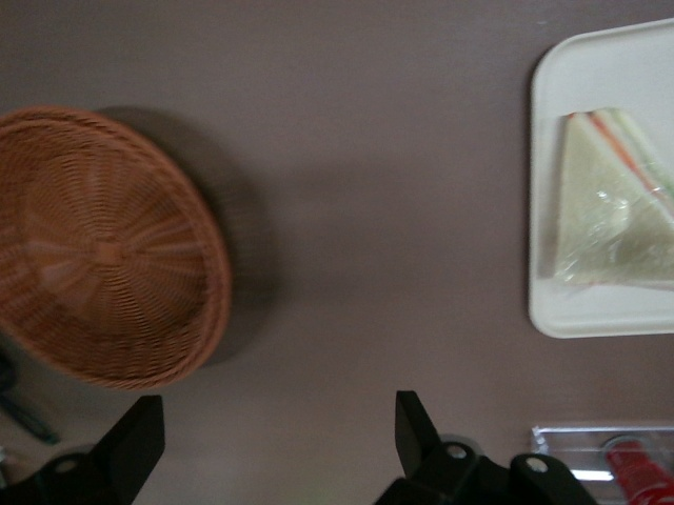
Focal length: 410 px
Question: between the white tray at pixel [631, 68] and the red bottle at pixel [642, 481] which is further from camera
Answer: It's the red bottle.

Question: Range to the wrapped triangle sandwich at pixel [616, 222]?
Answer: Looks like 359 millimetres.

